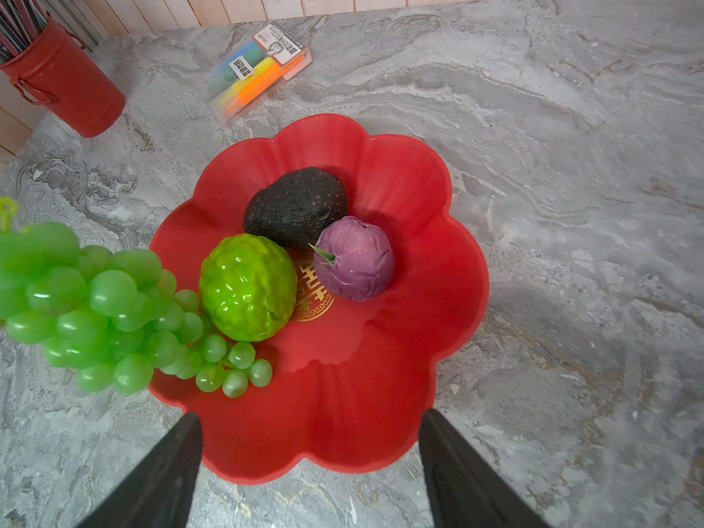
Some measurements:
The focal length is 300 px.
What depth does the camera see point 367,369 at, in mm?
212 mm
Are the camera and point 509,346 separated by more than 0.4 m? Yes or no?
No
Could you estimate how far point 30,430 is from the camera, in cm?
25.0 cm
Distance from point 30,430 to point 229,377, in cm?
24.5 cm
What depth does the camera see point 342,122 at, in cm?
25.2 cm
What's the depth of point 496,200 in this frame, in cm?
25.8 cm
